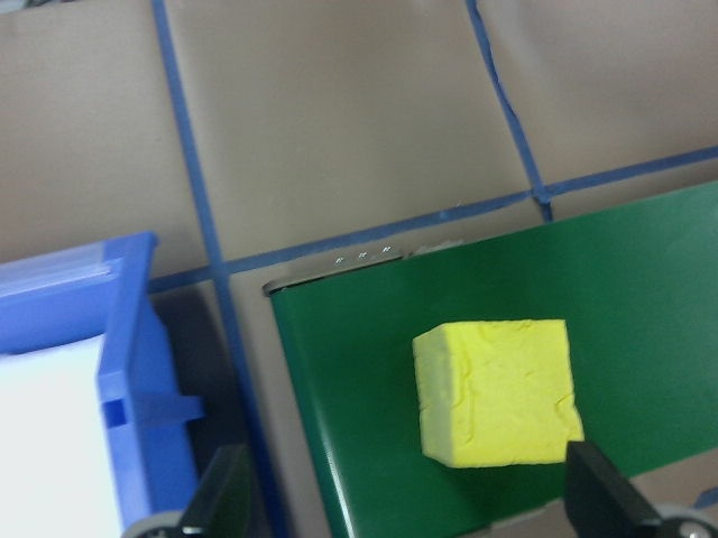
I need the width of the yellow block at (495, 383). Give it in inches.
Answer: It measures about 3.0 inches.
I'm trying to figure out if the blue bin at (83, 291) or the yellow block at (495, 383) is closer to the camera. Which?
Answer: the yellow block
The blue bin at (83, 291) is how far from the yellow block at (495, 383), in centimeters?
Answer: I get 22.3 centimeters.
